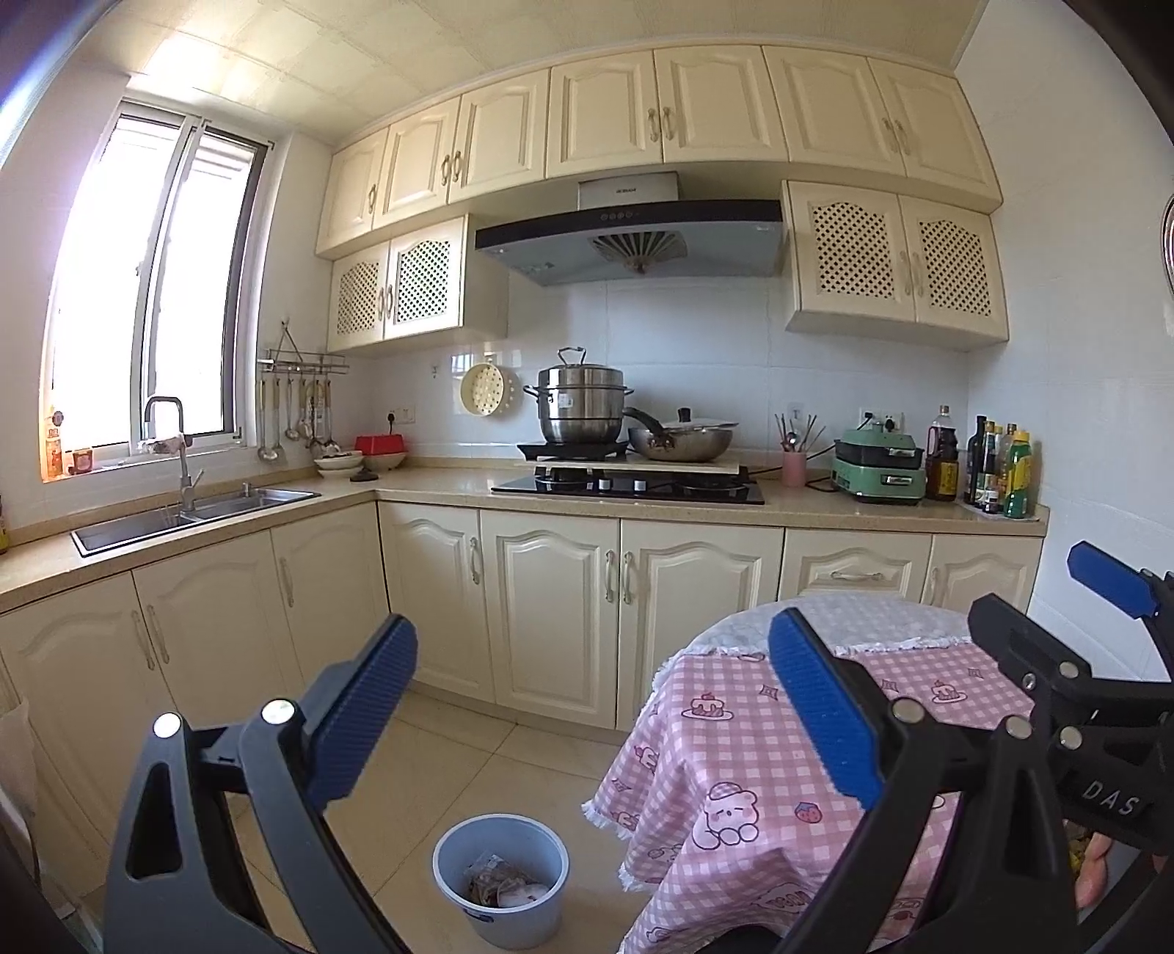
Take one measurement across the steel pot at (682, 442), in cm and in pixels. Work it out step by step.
Actual size ≈ 30.9 cm
Edges: (628, 435), (732, 435)
Size in the image = 732 − 628 = 104 px
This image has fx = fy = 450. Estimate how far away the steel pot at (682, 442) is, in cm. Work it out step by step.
Distance from the camera = focal length × actual size / size in the image = 450 × 30.9 / 104 = 133.7 cm
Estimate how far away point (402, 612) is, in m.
1.424
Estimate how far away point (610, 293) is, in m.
1.616
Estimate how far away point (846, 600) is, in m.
0.676
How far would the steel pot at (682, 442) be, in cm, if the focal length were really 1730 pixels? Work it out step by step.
Distance from the camera = focal length × actual size / size in the image = 1730 × 30.9 / 104 = 514.0 cm
